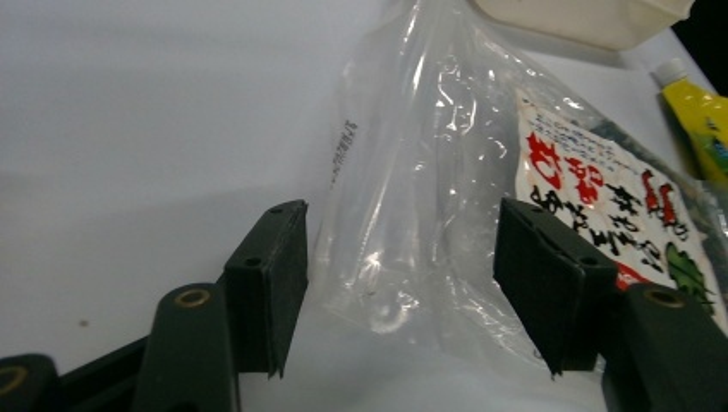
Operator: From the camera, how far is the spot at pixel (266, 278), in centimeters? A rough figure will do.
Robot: Maybe 6 cm.
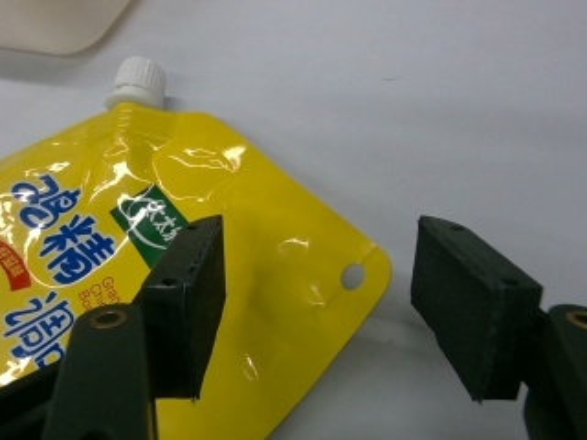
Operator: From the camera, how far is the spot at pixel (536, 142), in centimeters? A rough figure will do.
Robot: Maybe 14 cm.
